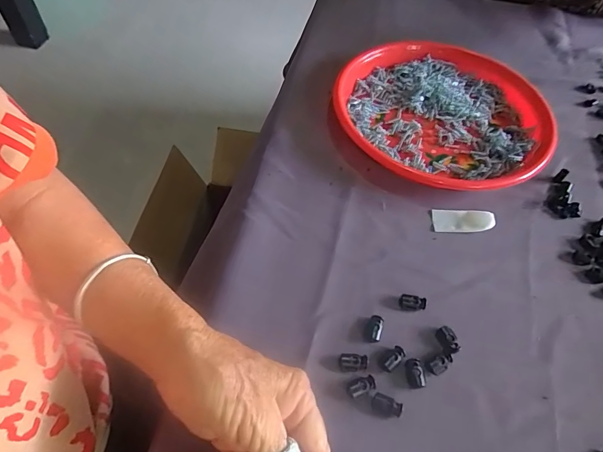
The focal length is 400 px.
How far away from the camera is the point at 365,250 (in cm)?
36.5

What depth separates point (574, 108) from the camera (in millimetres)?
494

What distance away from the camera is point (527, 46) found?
1.875 ft

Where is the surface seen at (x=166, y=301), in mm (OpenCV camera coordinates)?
(-81, 45, 242)

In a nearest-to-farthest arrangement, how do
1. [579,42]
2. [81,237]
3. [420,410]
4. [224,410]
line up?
[224,410] → [81,237] → [420,410] → [579,42]

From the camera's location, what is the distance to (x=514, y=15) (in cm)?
63.2

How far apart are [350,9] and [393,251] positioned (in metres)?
0.47

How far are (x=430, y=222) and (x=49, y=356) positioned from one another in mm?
320

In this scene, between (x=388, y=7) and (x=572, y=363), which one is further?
(x=388, y=7)

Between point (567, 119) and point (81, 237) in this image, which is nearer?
point (81, 237)

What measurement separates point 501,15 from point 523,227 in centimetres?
42.5

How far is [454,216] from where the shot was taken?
39.0 cm

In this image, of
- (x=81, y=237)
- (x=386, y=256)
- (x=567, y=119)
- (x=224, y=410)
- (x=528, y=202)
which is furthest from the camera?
(x=567, y=119)

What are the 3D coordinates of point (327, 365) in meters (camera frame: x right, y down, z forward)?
(0.019, 0.106, 0.305)

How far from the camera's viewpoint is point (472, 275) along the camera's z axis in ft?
1.16

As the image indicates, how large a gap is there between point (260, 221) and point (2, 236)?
0.644 ft

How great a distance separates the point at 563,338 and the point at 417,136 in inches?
9.43

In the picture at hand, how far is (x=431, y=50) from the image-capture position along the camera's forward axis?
1.665 ft

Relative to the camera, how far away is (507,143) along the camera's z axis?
1.411 feet

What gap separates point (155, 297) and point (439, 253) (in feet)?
0.81

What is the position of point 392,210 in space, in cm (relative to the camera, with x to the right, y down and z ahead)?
(8.8, -1.5, 39.3)

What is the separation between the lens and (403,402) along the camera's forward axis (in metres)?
0.29

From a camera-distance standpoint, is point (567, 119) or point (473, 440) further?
point (567, 119)
